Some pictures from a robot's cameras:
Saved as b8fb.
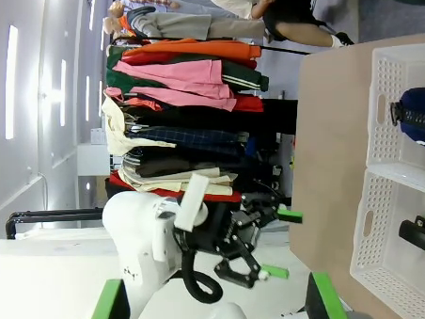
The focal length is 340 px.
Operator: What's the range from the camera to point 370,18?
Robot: Roughly 1.77 meters
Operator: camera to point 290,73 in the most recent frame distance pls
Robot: Roughly 2.78 meters
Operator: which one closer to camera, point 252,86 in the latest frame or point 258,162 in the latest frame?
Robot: Point 252,86 in the latest frame
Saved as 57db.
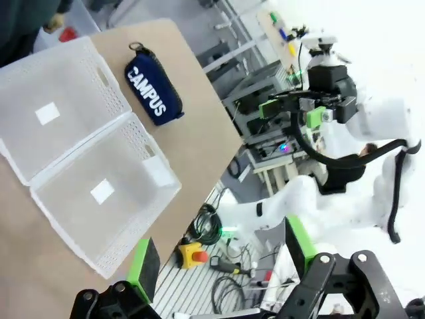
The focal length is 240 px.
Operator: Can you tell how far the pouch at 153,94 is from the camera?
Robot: Roughly 0.61 meters
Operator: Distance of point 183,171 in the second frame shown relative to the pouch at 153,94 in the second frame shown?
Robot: Roughly 0.24 meters
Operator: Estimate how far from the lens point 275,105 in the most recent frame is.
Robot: Roughly 0.38 meters
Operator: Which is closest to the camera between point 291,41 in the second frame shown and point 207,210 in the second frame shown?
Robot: Point 207,210 in the second frame shown
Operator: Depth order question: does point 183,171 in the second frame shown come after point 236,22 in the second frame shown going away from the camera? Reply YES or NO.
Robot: NO
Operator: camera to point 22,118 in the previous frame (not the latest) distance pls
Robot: Roughly 3.02 meters
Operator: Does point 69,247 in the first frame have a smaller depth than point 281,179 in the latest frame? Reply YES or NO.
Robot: YES
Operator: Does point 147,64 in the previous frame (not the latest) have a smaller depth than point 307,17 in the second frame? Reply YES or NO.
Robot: YES
